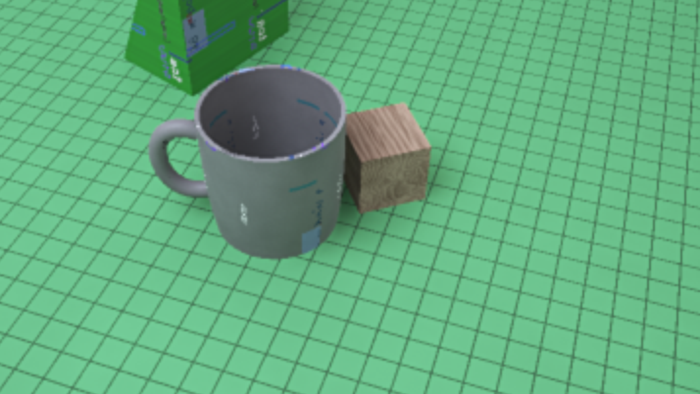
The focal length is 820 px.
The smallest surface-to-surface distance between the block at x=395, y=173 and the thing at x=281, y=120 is 0.007 m.
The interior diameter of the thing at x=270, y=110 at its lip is 0.072 m.
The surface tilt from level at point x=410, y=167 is 90°.
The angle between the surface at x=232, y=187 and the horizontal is 89°.
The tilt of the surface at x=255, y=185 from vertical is 1°.
